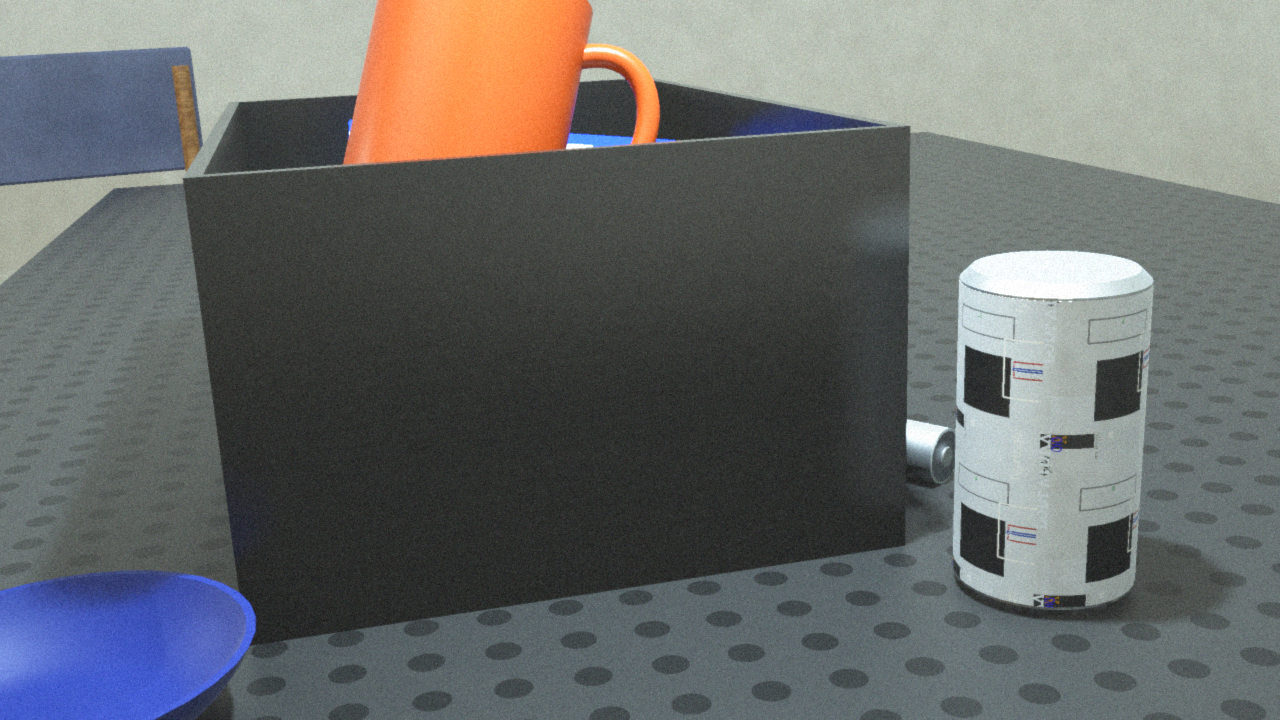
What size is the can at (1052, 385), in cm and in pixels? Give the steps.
Real size ≈ 13.1 cm
Edges: (1045, 614), (1057, 251)
Size in the image = √((1057 − 1045)² + (614 − 251)²) = 363 px
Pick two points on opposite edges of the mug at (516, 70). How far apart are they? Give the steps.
Real size ≈ 11.7 cm
Edges: (360, 82), (641, 62)
Size in the image = √((641 − 360)² + (82 − 62)²) = 282 px
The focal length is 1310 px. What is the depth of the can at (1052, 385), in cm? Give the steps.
Depth = focal length × real size / size in the image = 1310 × 13.1 / 363 = 47.3 cm
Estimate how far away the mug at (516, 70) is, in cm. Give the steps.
Depth = focal length × real size / size in the image = 1310 × 11.7 / 282 = 54.4 cm
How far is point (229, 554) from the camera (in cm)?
55.7
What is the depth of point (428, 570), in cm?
48.6
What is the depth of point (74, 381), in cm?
83.4
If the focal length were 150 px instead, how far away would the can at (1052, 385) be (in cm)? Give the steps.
Depth = focal length × real size / size in the image = 150 × 13.1 / 363 = 5.4 cm
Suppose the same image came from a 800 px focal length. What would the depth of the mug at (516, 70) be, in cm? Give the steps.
Depth = focal length × real size / size in the image = 800 × 11.7 / 282 = 33.2 cm
